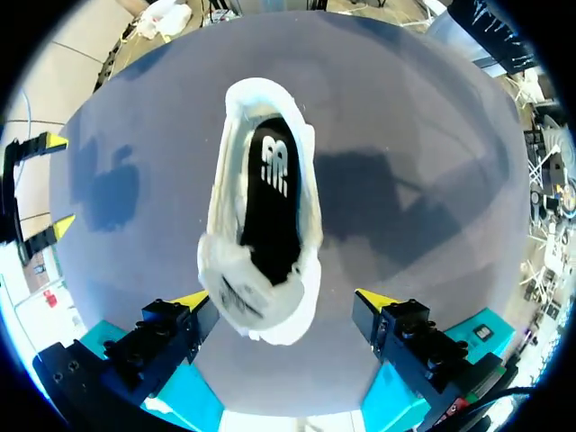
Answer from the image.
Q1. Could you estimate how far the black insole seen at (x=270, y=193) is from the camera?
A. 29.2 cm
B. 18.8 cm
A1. B. 18.8 cm

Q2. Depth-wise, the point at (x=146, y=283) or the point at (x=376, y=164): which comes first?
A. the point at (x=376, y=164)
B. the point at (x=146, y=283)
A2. A. the point at (x=376, y=164)

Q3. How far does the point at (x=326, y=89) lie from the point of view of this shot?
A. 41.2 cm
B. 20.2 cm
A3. B. 20.2 cm

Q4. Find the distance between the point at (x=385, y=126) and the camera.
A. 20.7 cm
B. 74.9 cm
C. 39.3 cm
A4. A. 20.7 cm

